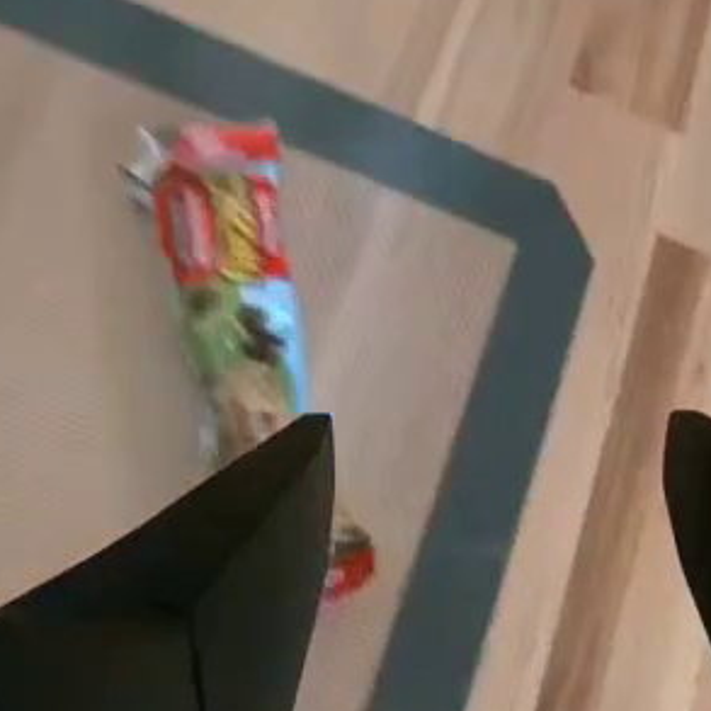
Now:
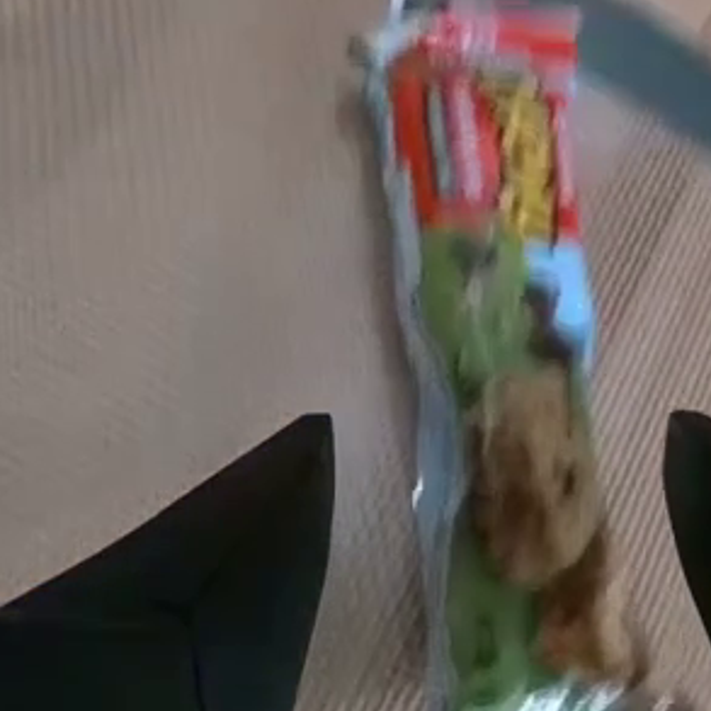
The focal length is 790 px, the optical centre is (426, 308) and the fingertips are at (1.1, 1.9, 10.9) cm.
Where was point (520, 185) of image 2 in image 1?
[237, 247]
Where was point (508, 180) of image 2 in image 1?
[229, 246]
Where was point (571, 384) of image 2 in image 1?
[276, 367]
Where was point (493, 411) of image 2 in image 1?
[225, 390]
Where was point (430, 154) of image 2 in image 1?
[177, 240]
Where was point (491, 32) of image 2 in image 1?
[213, 156]
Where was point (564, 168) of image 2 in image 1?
[268, 229]
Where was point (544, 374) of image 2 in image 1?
[252, 371]
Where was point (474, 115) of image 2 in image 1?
[202, 219]
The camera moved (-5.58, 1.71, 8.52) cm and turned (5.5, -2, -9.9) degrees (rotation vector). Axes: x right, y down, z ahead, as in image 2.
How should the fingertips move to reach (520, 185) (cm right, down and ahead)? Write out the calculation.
In image 1: (237, 247)
Lens distortion: small
Corrected for the turn = (237, 247) rotated by (-5.5, 2, 9.9) degrees = (273, 294)
Disparity in x = 273 - 520 = -247 px
Pixels from centre = 273 - 426 = -153 px
Depth = (focal length * move right - pixels from centre * move ahead) / disparity = (790 * (-5.58) - (-153) * 8.52) / (-247) = (-4408.2 - (-1303.56)) / (-247) = -3104.64 / (-247) = 12.6 cm
Right of the camera = (x - centre x) * depth / focal length = (520 - 426) * 12.6 / 790 = 1.5 cm
Down from the camera = (y - centre y) * depth / focal length = (185 - 308) * 12.6 / 790 = -2.0 cm
Offset = (right, down, depth) - fingertips = (1.5, -2.0, 12.6) - (1.1, 1.9, 10.9) = (0.4, -3.9, 1.7) cm
Between the fingers? no
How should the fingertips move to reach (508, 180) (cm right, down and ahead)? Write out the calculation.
In image 1: (229, 246)
Lens distortion: small
Corrected for the turn = (229, 246) rotated by (-5.5, 2, 9.9) degrees = (266, 292)
Disparity in x = 266 - 508 = -242 px
Pixels from centre = 266 - 426 = -160 px
Depth = (focal length * move right - pixels from centre * move ahead) / disparity = (790 * (-5.58) - (-160) * 8.52) / (-242) = (-4408.2 - (-1363.2)) / (-242) = -3045 / (-242) = 12.6 cm
Right of the camera = (x - centre x) * depth / focal length = (508 - 426) * 12.6 / 790 = 1.3 cm
Down from the camera = (y - centre y) * depth / focal length = (180 - 308) * 12.6 / 790 = -2.0 cm
Offset = (right, down, depth) - fingertips = (1.3, -2.0, 12.6) - (1.1, 1.9, 10.9) = (0.2, -3.9, 1.7) cm
Between the fingers? no
